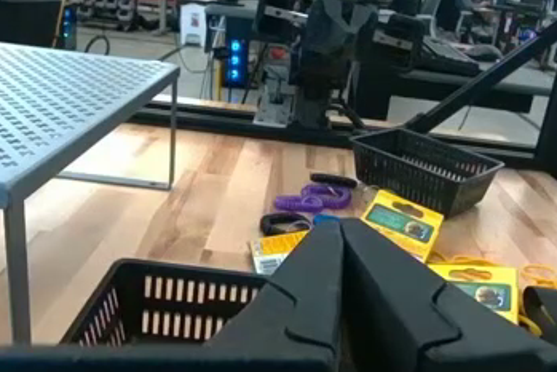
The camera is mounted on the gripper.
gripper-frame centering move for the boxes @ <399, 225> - 90 mm to the right / 183 mm down.
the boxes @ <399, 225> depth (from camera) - 494 mm.
